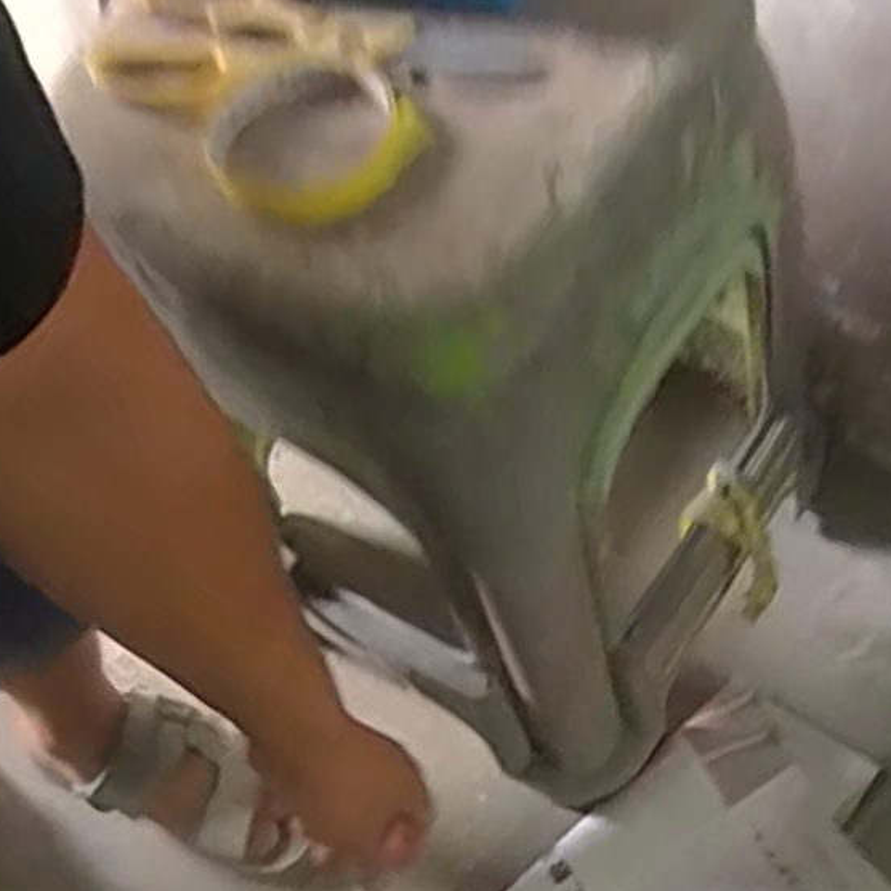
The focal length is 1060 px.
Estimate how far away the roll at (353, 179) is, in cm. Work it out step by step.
Edges: (203, 141), (432, 141)
Real span ~ 9.9 cm
Span in pixels = 432 - 203 = 229 px
Depth = focal length * real span / span in pixels = 1060 * 9.9 / 229 = 45.8 cm
